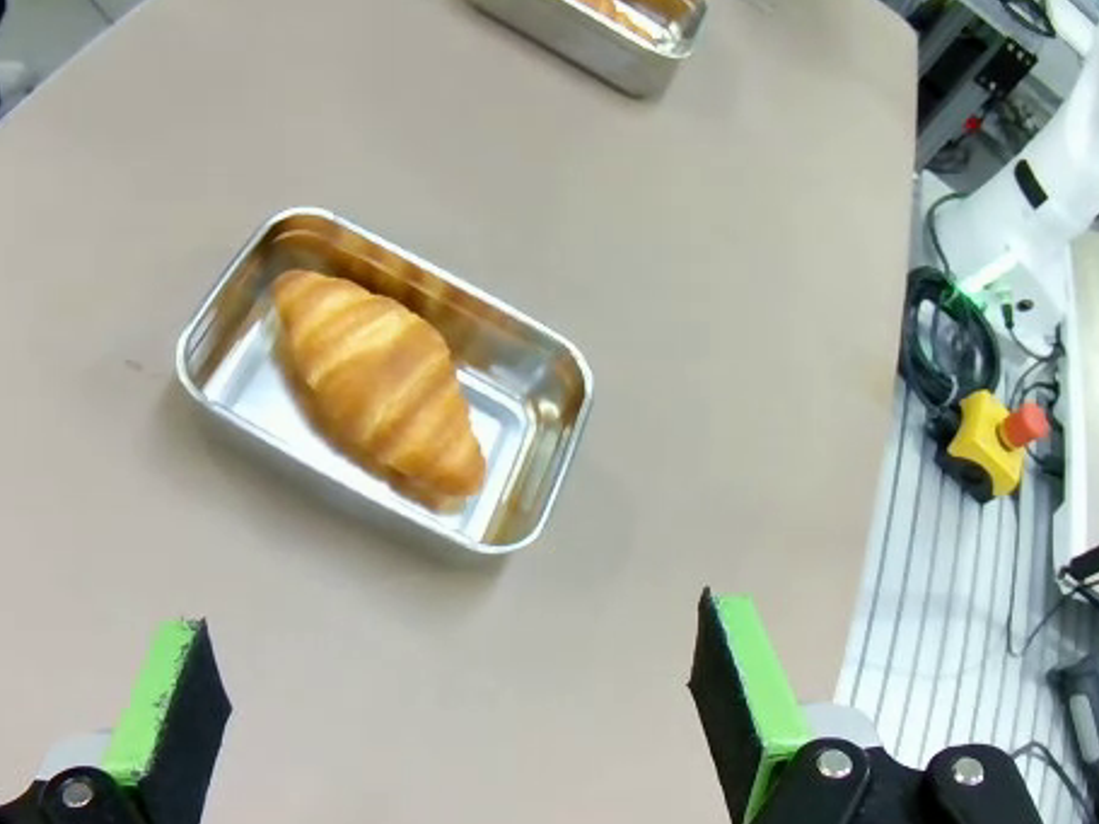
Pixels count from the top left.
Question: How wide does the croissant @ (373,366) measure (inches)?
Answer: 2.8 inches.

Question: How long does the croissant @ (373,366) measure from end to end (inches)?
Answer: 4.3 inches.

